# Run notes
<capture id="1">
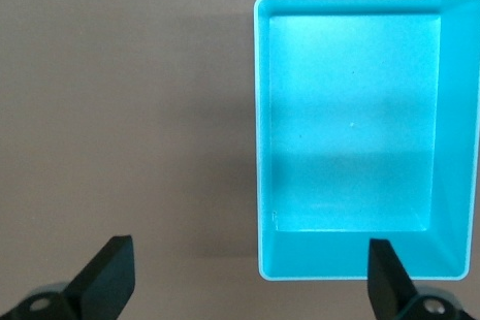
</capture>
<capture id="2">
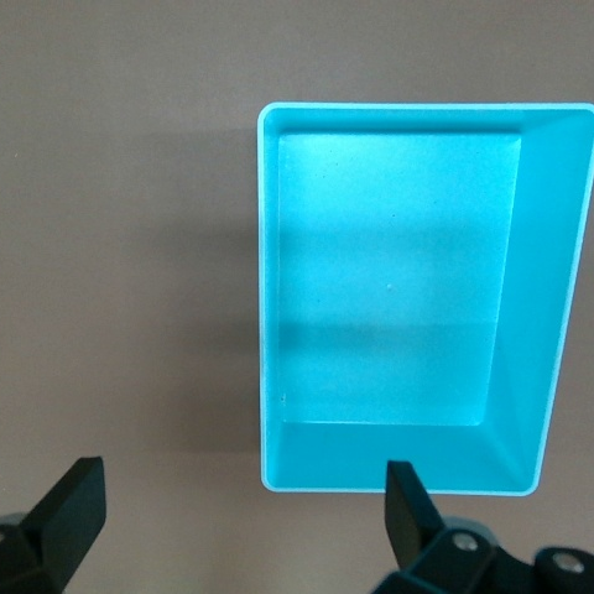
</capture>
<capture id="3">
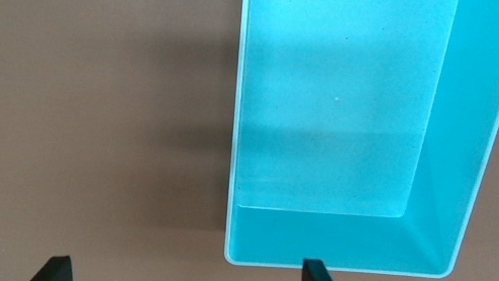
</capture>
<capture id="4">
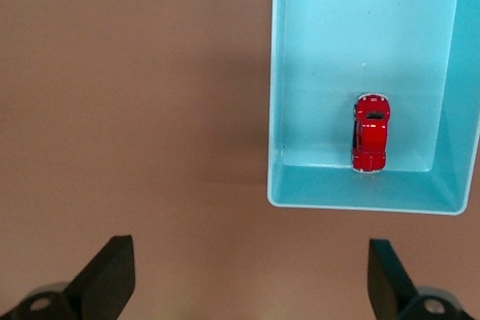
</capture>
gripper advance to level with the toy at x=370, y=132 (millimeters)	353
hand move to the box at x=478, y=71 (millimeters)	236 to the right; 62 up; 292 forward
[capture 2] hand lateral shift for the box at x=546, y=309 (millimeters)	230 to the right
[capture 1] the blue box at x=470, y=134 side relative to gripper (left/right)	right
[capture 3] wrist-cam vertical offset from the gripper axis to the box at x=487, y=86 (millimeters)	74 up
